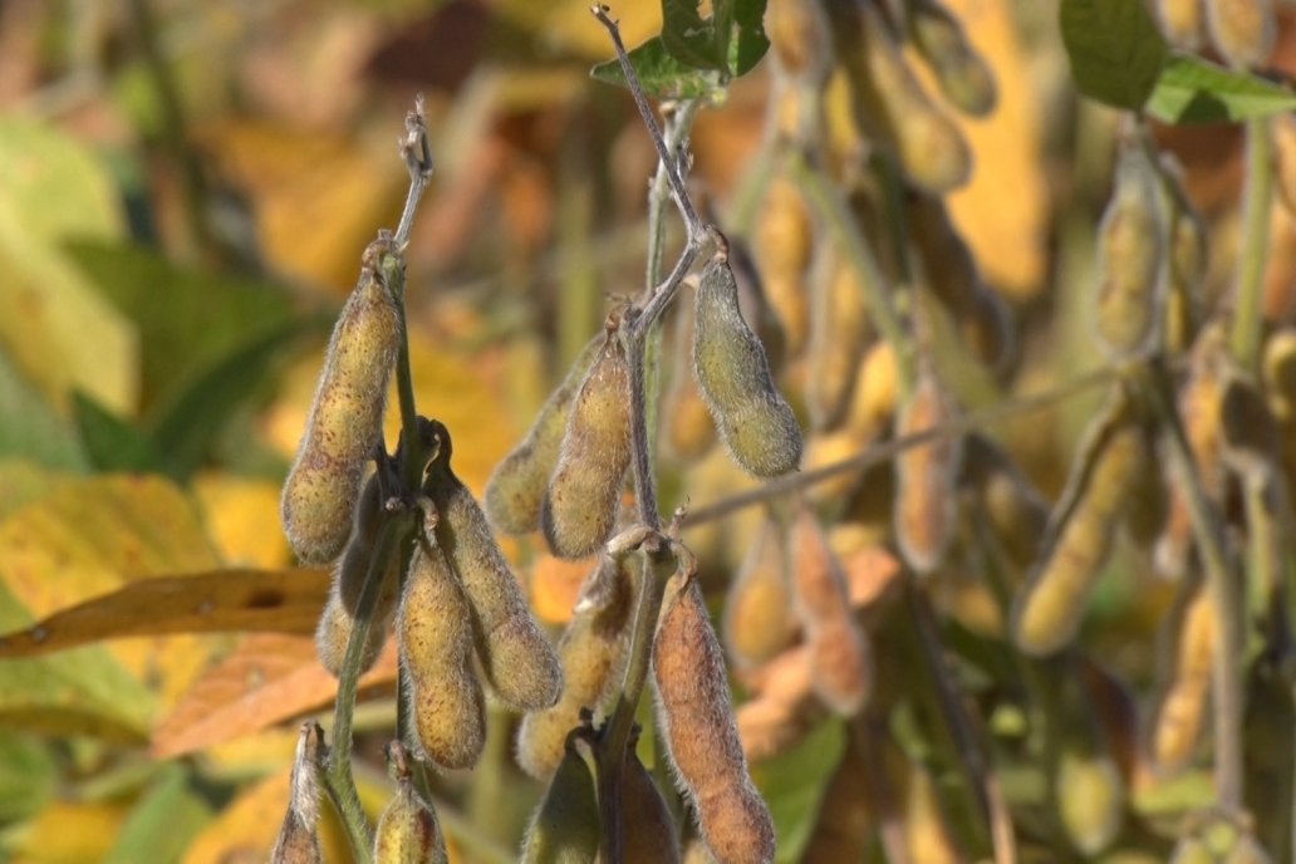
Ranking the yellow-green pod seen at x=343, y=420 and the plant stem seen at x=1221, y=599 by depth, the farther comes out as the plant stem.
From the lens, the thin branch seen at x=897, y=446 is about 54.9 cm away.
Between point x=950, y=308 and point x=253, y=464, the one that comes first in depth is point x=950, y=308.
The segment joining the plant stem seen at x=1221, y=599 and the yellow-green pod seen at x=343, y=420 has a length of 18.2 cm.
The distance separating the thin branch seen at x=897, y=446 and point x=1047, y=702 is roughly 7.7 cm.
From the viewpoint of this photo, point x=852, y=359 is 60.2 cm away.
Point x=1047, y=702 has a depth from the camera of 60.0 cm.
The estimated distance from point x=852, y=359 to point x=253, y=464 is 24.8 cm.
